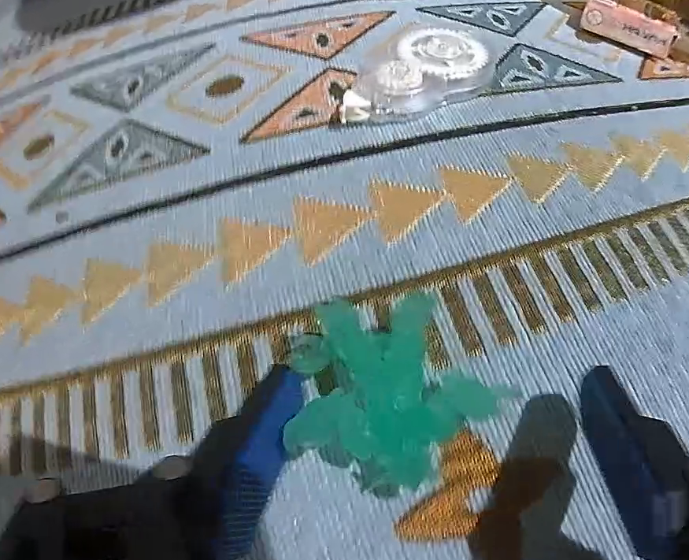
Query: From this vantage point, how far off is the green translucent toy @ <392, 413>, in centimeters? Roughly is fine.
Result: 12 cm
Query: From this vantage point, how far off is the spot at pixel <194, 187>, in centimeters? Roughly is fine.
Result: 17 cm
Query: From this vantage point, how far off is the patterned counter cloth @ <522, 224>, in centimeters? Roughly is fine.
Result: 15 cm
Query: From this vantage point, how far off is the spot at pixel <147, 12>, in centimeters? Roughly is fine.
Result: 26 cm
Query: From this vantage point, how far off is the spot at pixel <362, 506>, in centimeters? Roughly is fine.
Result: 11 cm
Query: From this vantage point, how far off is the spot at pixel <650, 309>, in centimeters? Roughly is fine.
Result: 13 cm
